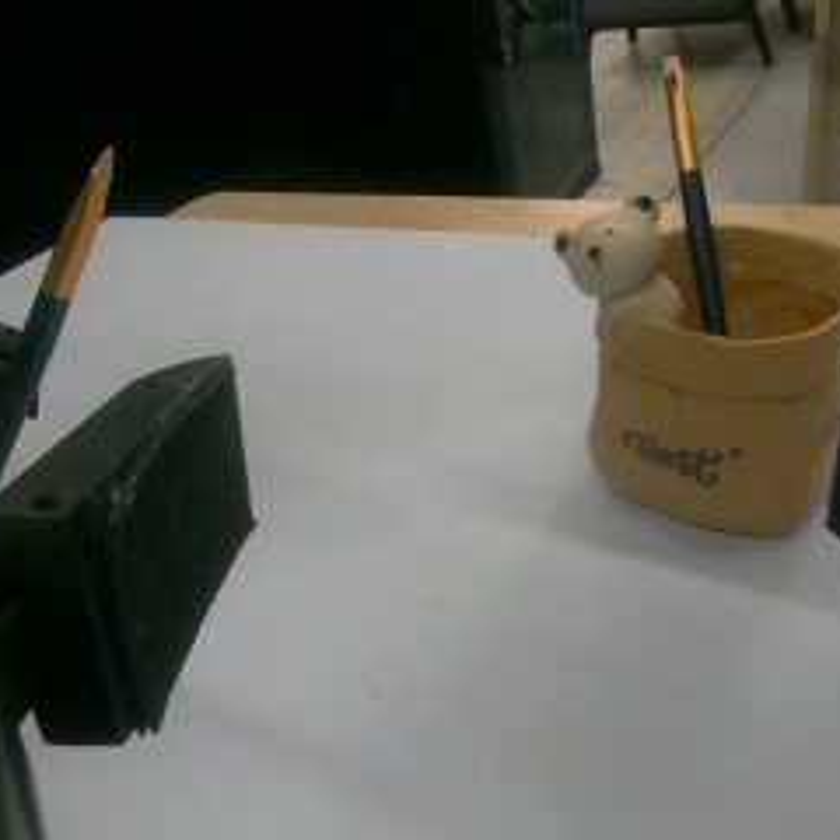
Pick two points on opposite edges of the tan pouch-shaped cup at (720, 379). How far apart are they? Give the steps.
Real size ≈ 9.7 cm
Edges: (690, 519), (754, 229)
Apparent size = √((754 - 690)² + (519 - 229)²) = 297 px
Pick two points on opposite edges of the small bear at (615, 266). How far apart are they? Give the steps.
Real size ≈ 2.9 cm
Edges: (604, 214), (627, 317)
Apparent size = √((627 - 604)² + (317 - 214)²) = 106 px
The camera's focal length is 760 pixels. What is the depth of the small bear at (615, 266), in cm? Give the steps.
Depth = focal length × real size / apparent size = 760 × 2.9 / 106 = 20.8 cm
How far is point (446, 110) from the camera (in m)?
1.47
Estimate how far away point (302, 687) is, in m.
0.23
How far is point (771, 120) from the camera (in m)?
2.49
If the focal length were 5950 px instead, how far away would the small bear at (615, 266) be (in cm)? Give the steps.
Depth = focal length × real size / apparent size = 5950 × 2.9 / 106 = 162.8 cm
